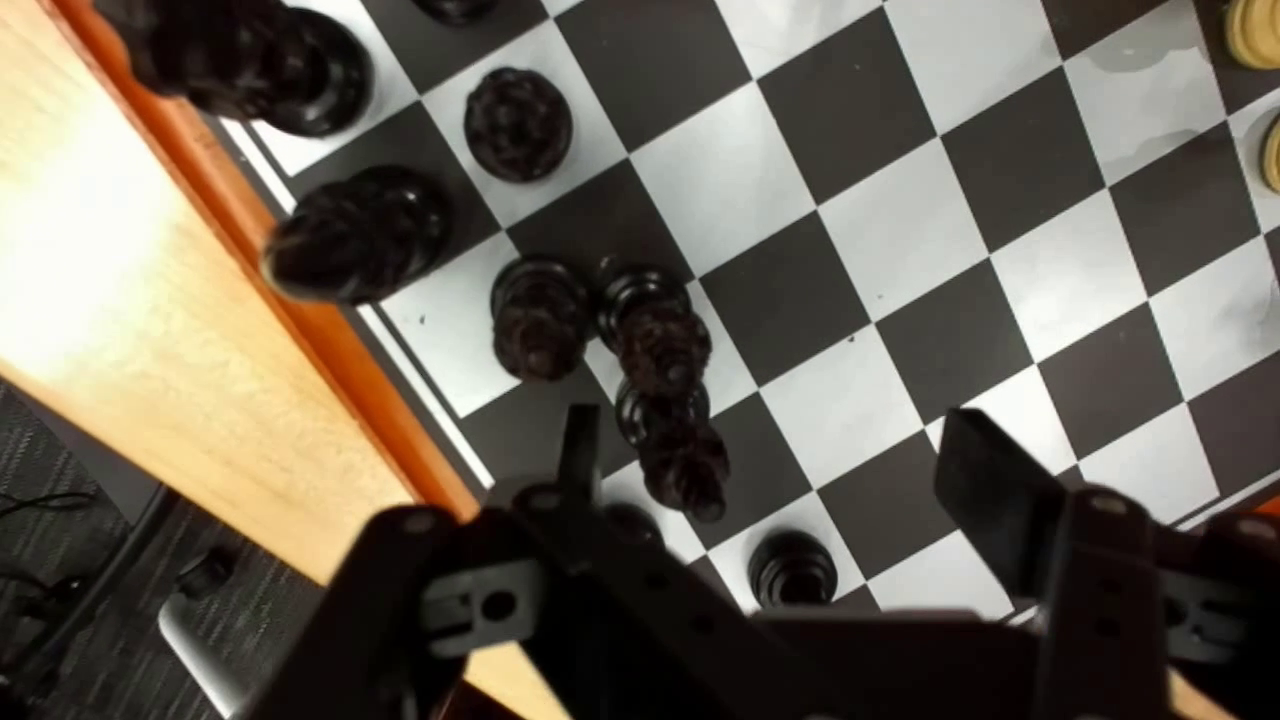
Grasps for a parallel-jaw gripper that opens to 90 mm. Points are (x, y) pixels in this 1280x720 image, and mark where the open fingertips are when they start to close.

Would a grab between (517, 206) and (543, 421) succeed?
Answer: Yes

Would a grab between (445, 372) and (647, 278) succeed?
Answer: No

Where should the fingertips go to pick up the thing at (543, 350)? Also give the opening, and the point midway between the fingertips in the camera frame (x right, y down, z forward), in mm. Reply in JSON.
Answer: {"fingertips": [[512, 429], [576, 198]], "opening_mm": 61, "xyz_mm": [-24, -11, 182]}

